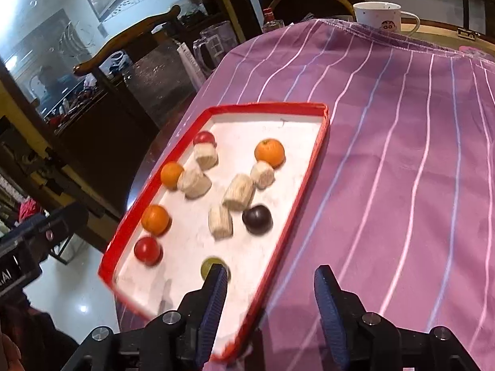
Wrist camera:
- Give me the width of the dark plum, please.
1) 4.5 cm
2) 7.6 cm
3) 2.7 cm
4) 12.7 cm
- 3
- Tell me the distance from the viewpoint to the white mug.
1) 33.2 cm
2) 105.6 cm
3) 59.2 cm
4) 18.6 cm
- 1
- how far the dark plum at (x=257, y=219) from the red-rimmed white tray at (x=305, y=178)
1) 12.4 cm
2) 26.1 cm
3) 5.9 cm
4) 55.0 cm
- 3
